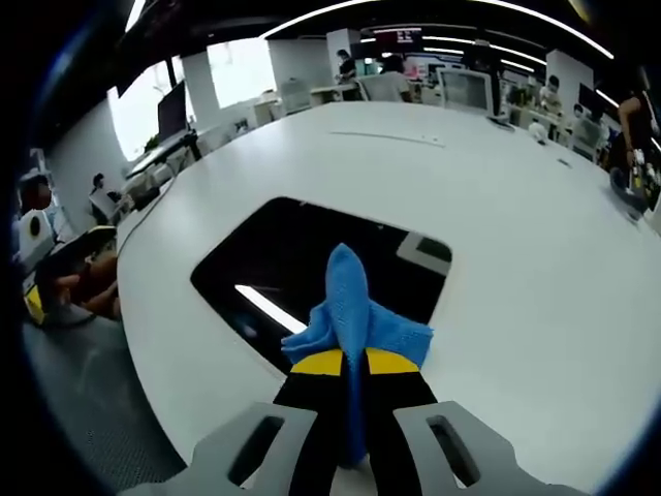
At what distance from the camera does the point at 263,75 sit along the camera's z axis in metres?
3.612

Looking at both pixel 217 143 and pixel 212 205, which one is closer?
pixel 212 205

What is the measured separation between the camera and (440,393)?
10.5 centimetres

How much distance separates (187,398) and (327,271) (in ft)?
0.512

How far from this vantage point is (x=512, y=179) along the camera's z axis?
26.9 cm

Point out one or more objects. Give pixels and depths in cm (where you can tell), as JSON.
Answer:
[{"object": "mirror", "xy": [300, 267]}, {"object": "blue cloth", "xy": [353, 310], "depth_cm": 11.8}]

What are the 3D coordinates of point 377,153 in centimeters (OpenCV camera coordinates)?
(6.2, -17.8, 36.1)

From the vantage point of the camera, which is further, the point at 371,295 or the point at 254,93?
the point at 254,93

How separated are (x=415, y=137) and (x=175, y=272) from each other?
19.83 inches

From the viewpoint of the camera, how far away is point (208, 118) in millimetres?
3357

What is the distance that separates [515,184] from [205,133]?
2.448m

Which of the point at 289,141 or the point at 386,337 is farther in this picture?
the point at 289,141

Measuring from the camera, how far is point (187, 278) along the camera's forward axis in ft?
0.664

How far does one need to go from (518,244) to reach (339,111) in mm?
846

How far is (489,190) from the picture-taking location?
248 millimetres

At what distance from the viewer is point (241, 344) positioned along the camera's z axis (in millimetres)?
144

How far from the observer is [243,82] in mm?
3414

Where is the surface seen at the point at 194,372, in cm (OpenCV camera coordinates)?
(-12.0, 9.7, 12.8)
